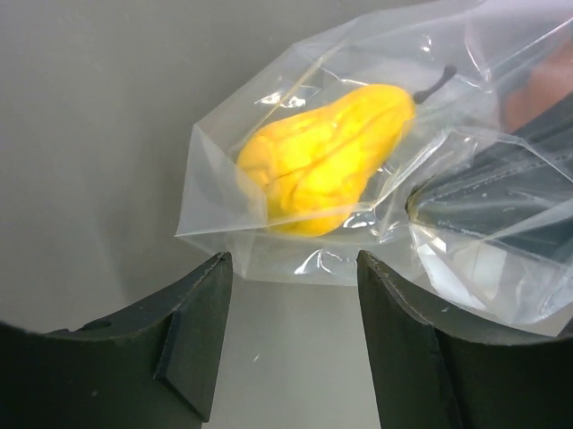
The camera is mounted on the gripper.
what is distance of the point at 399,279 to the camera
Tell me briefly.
Roughly 11 cm.
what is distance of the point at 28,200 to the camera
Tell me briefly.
Roughly 14 cm.
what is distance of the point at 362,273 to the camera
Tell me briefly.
Roughly 14 cm.
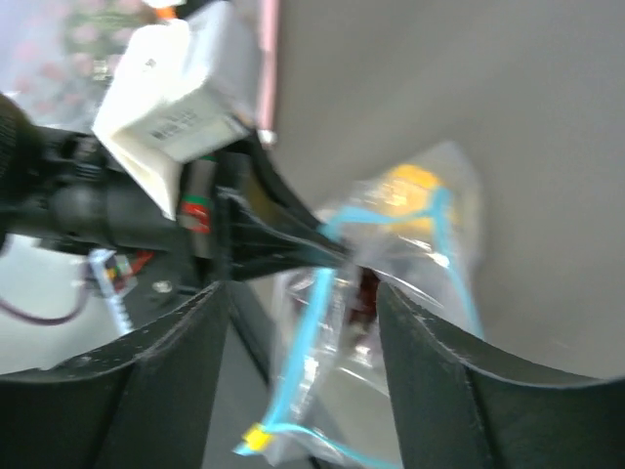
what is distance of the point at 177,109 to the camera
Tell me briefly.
Roughly 12 cm.
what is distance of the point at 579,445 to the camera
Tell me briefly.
Roughly 5 cm.
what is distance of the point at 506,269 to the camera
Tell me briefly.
Roughly 32 cm.
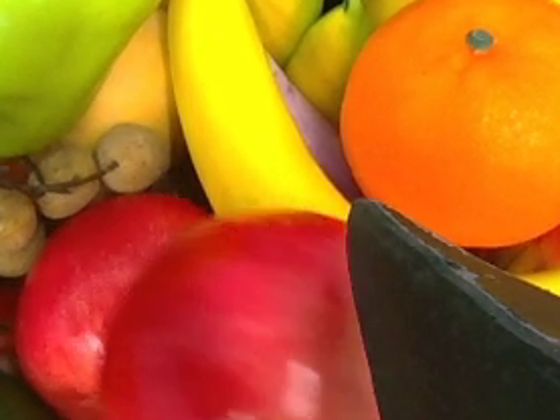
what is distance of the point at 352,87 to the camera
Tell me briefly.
Roughly 24 cm.
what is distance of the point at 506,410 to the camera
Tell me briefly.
Roughly 10 cm.
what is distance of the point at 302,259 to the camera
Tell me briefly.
Roughly 17 cm.
